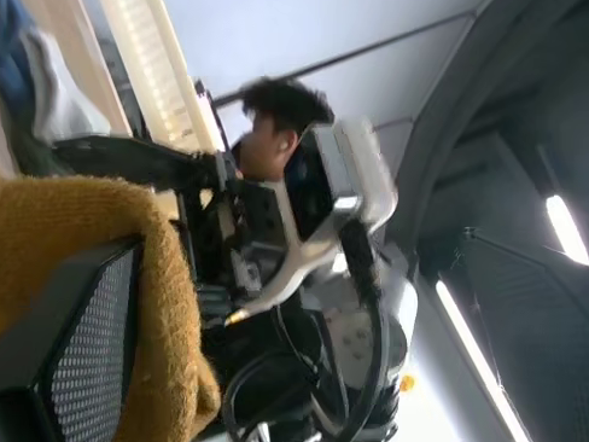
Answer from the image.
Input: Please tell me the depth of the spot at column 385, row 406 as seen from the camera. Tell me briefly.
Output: About 32.6 centimeters from the camera.
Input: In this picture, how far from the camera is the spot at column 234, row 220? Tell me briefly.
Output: Around 21.8 centimeters.
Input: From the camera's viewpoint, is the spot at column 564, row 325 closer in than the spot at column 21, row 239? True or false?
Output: true
